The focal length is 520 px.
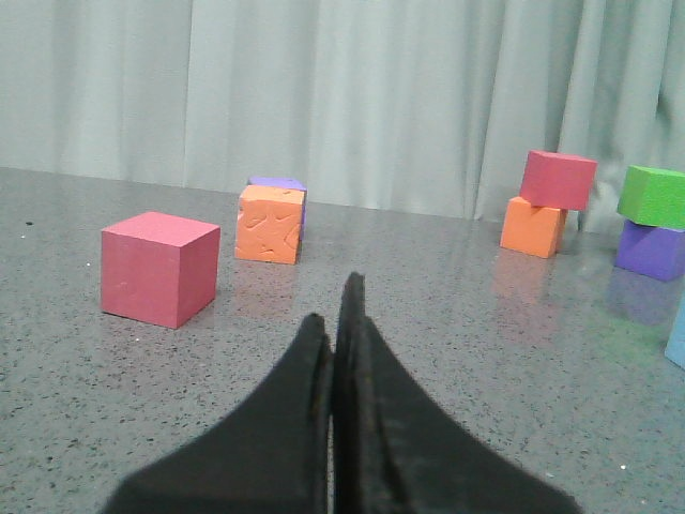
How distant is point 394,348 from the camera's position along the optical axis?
0.374m

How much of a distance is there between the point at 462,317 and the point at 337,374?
1.129 ft

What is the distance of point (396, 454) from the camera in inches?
2.58

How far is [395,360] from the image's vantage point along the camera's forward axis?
3.86 inches

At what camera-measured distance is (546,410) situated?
12.66 inches

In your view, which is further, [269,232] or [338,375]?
[269,232]

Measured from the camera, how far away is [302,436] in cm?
6.9

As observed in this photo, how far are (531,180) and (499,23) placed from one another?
248 mm

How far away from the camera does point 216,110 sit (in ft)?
2.488

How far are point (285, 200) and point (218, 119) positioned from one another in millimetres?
318

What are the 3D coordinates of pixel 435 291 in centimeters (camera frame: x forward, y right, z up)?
(49.0, 8.6, -5.5)

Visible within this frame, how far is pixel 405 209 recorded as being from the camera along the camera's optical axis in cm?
80.2

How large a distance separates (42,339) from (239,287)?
0.154 meters

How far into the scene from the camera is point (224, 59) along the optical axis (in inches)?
29.12

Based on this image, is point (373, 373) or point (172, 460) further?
point (373, 373)

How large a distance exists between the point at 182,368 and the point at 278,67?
531 mm

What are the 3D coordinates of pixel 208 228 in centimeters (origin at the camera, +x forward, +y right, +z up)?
(39.1, -10.0, 0.4)

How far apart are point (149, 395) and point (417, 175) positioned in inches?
22.53

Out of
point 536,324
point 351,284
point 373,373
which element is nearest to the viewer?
point 373,373

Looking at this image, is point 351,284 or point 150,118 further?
point 150,118

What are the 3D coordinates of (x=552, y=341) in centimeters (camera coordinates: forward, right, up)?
(41.7, 16.5, -8.5)

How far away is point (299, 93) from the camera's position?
2.479ft

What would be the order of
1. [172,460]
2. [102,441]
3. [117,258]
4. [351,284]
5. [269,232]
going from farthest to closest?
[269,232] → [117,258] → [102,441] → [351,284] → [172,460]
